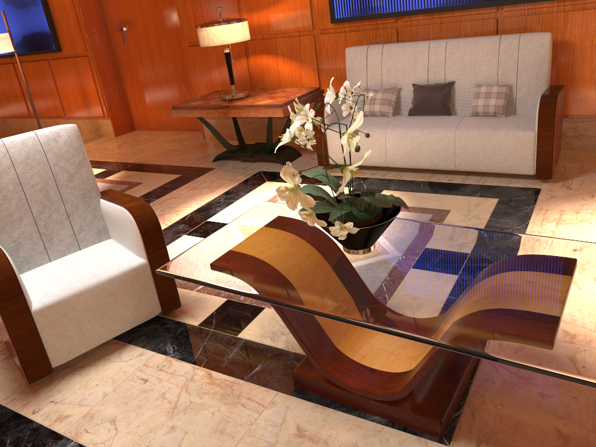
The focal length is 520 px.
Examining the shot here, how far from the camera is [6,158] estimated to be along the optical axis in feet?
7.73

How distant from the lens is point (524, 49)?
366 cm

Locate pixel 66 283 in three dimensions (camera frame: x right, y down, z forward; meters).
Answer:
(-1.02, 0.35, 2.26)

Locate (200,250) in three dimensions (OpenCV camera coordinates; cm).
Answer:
(-40, 20, 211)

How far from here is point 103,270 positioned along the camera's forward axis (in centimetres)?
234

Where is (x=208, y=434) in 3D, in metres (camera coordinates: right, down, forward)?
(-0.32, 0.83, 1.84)

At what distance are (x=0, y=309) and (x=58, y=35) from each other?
543cm

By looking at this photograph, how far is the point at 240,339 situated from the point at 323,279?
0.76m

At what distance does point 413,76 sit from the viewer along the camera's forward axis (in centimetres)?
412

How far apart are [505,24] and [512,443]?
324 centimetres

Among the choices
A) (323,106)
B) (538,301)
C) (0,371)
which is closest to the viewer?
(538,301)

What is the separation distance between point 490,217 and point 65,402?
248 centimetres

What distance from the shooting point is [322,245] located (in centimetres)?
201

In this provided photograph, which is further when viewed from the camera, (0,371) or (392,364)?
(0,371)

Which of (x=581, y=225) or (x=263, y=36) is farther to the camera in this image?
(x=263, y=36)

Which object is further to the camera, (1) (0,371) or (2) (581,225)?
(2) (581,225)

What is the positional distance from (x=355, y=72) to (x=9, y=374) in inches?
130

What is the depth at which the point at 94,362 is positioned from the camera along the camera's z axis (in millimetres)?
2323

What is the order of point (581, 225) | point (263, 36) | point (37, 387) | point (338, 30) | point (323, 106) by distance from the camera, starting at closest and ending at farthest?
point (37, 387), point (581, 225), point (323, 106), point (338, 30), point (263, 36)

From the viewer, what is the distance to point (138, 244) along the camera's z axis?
94.7 inches

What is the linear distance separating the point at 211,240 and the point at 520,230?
1.80m

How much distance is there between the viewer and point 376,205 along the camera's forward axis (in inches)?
71.8

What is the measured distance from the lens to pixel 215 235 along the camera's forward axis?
87.9 inches
